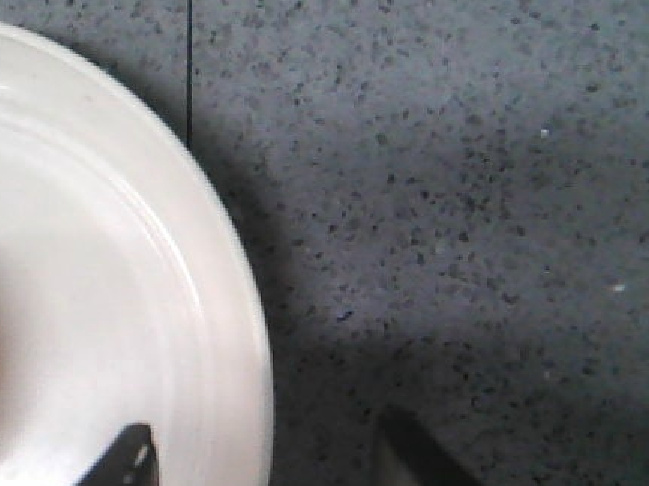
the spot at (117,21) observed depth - 0.213 m.
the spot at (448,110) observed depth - 0.207 m.
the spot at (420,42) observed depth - 0.211 m.
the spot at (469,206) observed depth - 0.202 m.
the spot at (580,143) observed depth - 0.205 m.
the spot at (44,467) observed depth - 0.187 m.
